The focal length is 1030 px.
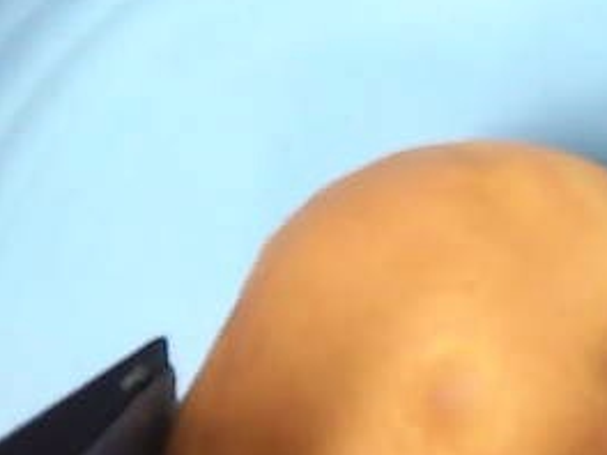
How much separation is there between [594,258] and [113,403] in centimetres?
5.2

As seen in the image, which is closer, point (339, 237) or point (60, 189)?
point (339, 237)

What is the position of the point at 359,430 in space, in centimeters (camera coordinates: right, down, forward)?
(0.5, 1.9, 9.6)

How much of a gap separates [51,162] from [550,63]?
0.081 m

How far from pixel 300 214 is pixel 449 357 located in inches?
1.17

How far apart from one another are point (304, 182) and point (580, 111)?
0.044 m

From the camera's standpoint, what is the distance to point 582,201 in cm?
11.1

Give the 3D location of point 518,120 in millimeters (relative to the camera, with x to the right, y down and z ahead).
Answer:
(33, -17, 158)

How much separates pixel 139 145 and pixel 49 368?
1.46 inches

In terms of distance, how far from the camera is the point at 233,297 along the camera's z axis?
0.163m

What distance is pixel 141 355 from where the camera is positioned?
12.6cm

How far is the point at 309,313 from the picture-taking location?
105 mm

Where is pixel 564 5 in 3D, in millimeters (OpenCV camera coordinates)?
(41, -35, 159)

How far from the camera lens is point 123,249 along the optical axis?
0.551 ft

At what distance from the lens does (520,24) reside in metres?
0.160

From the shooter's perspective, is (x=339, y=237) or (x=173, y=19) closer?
(x=339, y=237)

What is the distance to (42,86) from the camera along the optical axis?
171 millimetres

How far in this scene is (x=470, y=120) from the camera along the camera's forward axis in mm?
159

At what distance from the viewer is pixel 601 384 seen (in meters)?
0.099

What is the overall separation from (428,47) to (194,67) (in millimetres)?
38
